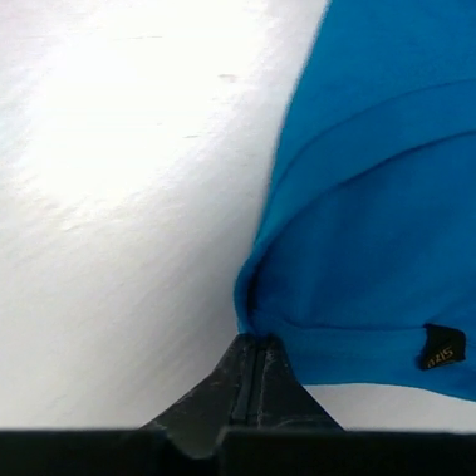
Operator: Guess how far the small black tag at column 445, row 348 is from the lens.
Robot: Depth: 178 mm.
